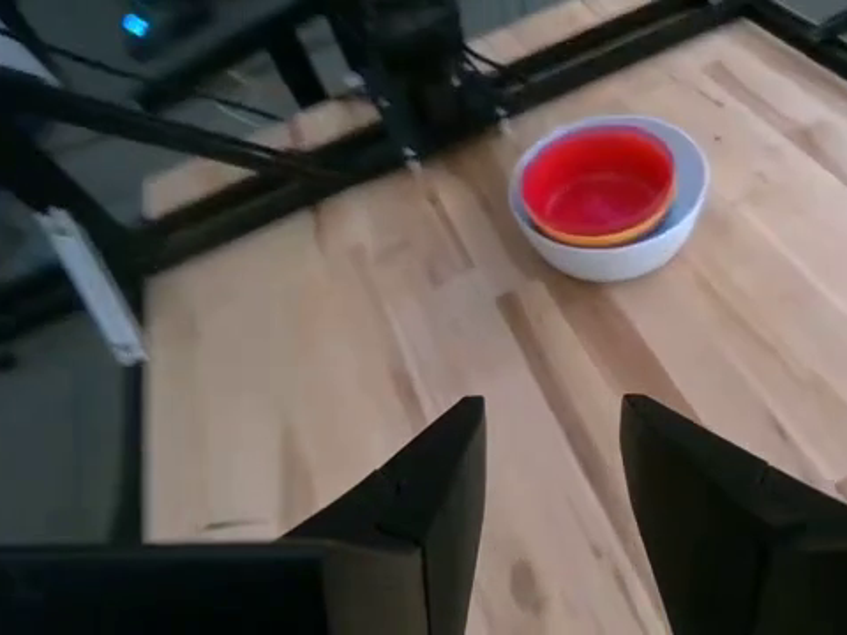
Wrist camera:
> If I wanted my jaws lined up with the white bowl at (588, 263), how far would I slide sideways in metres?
Something like 0.051 m to the right.
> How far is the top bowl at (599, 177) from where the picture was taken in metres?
That's 0.491 m.
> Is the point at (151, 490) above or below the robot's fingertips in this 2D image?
The point at (151, 490) appears below the robot's fingertips in the 2D image.
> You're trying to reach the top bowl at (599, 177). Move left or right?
My answer: right.
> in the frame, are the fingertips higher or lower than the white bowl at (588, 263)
In the frame, the fingertips appear lower than the white bowl at (588, 263).
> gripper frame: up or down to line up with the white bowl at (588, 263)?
Go down.
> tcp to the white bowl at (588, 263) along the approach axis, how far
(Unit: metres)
0.340 m ahead.
